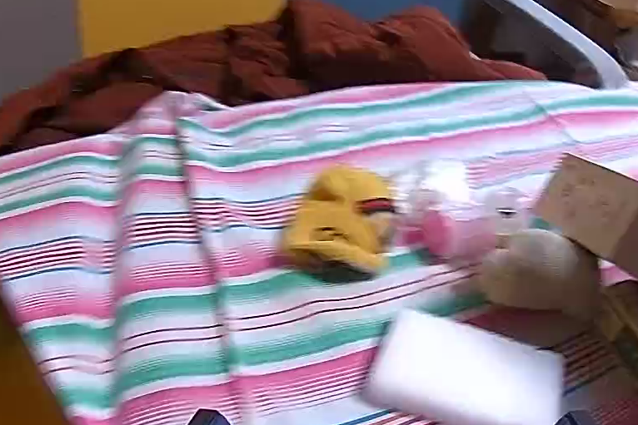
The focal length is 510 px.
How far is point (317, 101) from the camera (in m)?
0.46
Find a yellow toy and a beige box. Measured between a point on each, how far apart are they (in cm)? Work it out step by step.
Yellow toy: pixel (341, 226), depth ≈ 29.6 cm
Beige box: pixel (610, 214), depth ≈ 28.6 cm
Gap across the image ≈ 16.1 cm
Depth gap = 29.6 - 28.6 = 1.0 cm
Total distance = √(gap across the image² + depth gap²) = √(16.1² + 1.0²) = 16.1 cm
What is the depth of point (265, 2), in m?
0.81
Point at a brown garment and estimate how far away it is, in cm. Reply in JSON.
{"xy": [251, 68], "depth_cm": 69.0}
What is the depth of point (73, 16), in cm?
69.4
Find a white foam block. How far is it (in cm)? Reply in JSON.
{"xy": [469, 381], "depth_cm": 25.5}
